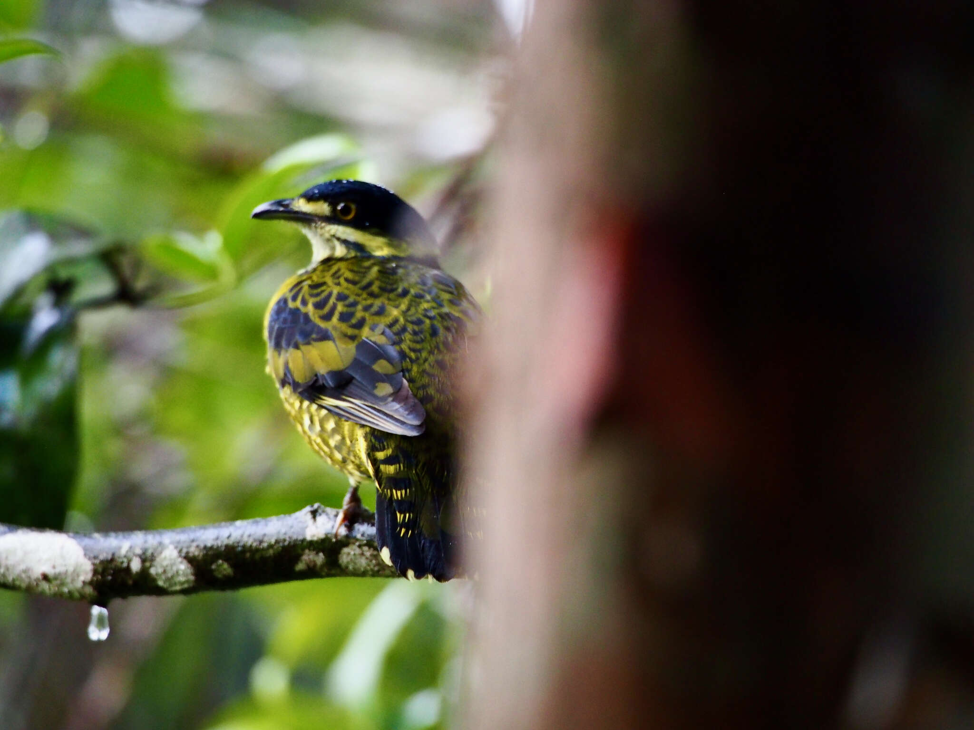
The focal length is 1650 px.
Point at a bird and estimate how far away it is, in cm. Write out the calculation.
Pixel: (376, 364)
Edges: (335, 180), (429, 577)
Size in the image = √((429 - 335)² + (577 - 180)²) = 408 px
Actual size ≈ 15.0 cm
Depth = focal length · actual size / size in the image = 1650 · 15.0 / 408 = 60.7 cm
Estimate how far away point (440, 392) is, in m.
0.58
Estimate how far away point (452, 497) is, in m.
0.55
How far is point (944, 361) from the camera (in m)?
0.33
